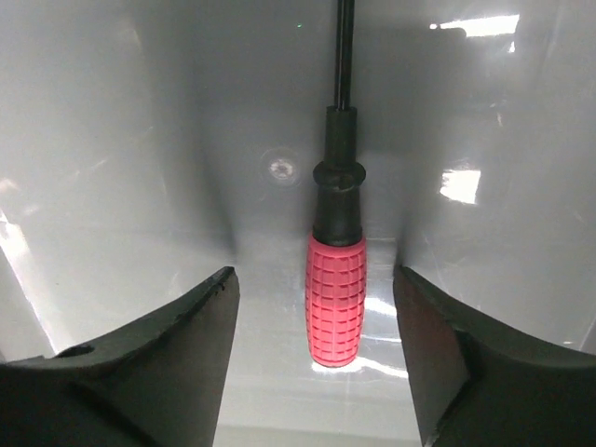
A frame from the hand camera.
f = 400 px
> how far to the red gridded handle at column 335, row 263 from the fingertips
0.6 in
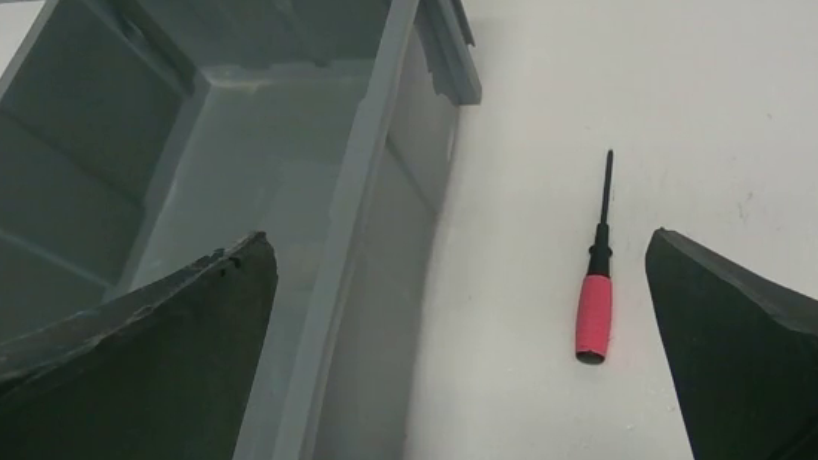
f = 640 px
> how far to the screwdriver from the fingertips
11.5 in
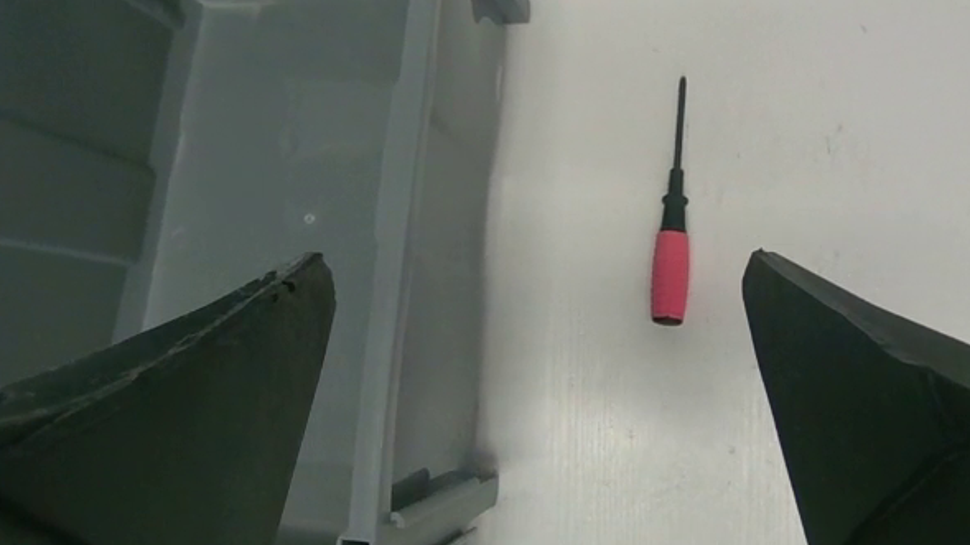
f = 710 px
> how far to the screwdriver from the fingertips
11.5 in
